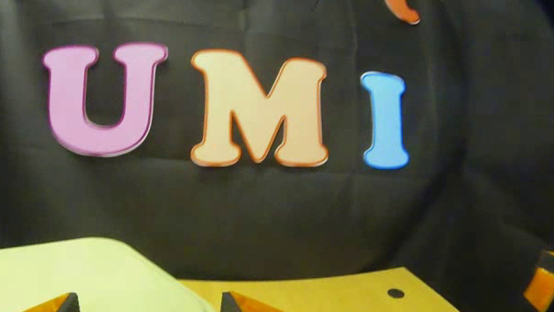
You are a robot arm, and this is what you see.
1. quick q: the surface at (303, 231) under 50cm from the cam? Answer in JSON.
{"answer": false}
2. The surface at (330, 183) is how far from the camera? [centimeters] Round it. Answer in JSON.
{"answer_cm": 70}
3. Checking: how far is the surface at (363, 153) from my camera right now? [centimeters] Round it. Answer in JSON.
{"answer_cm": 72}
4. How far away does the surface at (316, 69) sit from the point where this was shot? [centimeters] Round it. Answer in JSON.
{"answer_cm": 67}
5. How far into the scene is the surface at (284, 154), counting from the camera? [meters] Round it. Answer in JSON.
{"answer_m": 0.65}
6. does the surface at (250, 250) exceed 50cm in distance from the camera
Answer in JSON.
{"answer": true}
